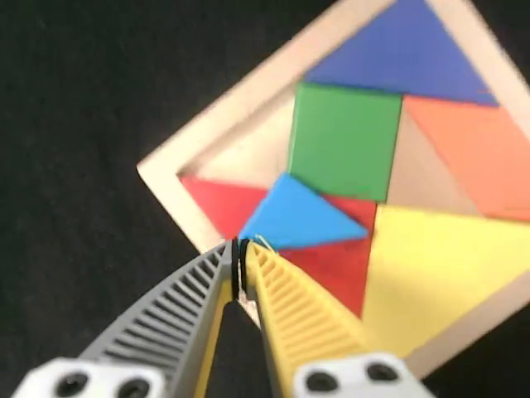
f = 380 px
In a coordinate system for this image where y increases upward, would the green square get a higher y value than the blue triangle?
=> Yes
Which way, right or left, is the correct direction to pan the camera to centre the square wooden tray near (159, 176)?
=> Left
